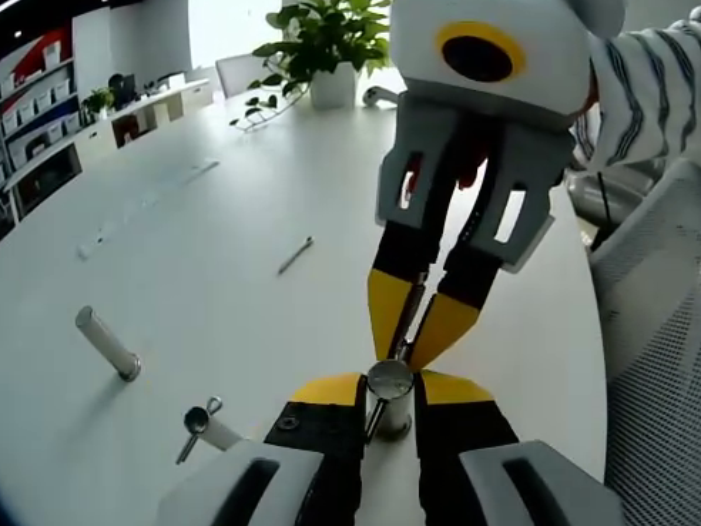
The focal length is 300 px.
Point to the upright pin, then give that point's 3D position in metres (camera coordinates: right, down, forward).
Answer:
(391, 387), at (0.016, 0.054, 0.121)

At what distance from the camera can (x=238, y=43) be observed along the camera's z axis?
262.0cm

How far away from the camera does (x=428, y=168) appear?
12.2 cm

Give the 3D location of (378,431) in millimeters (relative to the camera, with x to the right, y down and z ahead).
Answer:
(14, 100, 158)

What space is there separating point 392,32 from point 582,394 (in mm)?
239

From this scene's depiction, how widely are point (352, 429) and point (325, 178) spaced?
365 millimetres

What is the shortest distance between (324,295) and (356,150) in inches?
12.67

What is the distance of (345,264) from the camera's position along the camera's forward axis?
0.27m

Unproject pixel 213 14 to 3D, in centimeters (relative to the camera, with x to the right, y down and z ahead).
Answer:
(-182.5, -295.3, 246.9)

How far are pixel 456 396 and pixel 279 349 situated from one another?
0.478 ft

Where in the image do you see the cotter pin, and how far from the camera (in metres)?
[402, 349], 0.137 metres

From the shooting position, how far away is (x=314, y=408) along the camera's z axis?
0.08 m

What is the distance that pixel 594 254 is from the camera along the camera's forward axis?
24.8 centimetres

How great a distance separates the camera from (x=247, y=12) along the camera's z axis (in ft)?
7.62

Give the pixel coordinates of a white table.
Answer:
(194, 264)

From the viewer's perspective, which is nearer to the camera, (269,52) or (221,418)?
(221,418)

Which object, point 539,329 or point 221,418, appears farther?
point 539,329

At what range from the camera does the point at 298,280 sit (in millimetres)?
258

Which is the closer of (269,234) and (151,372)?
(151,372)

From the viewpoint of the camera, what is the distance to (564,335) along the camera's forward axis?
0.19m
